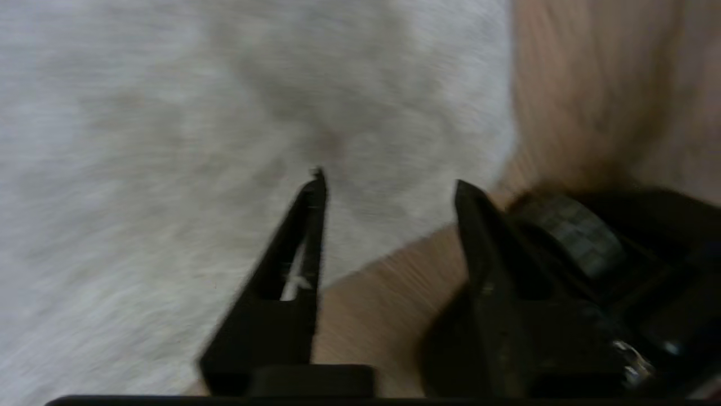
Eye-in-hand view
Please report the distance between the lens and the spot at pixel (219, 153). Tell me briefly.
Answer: I'd estimate 28.1 cm.
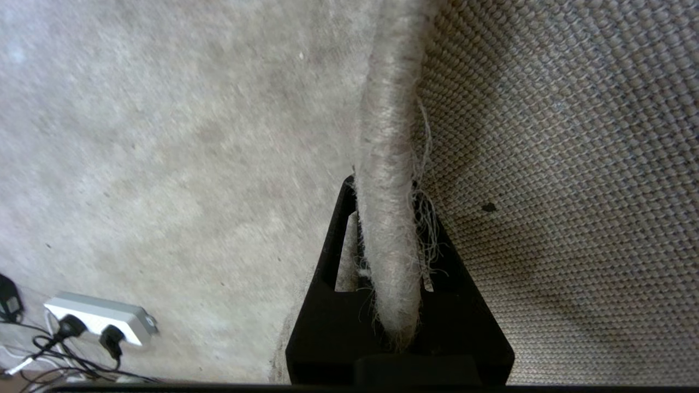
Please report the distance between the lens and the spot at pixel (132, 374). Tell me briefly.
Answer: I'd estimate 72.2 cm.
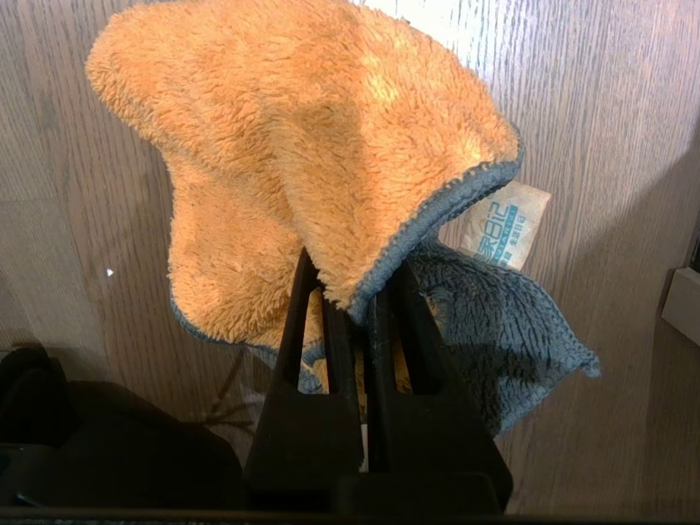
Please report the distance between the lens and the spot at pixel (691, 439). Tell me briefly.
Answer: I'd estimate 57.6 cm.
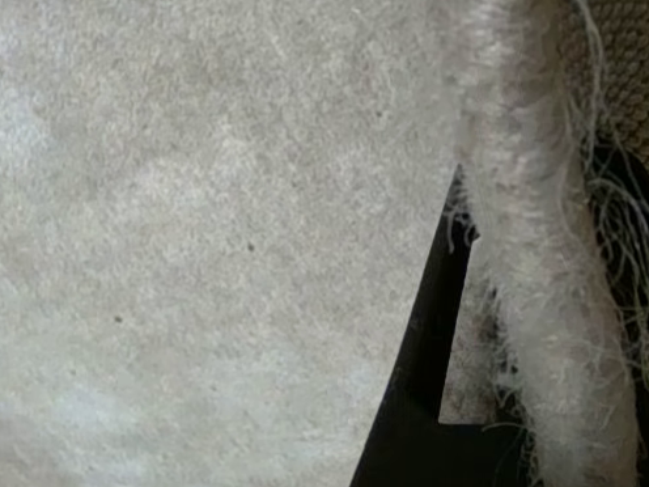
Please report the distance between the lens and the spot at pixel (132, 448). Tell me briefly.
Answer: I'd estimate 54.3 cm.
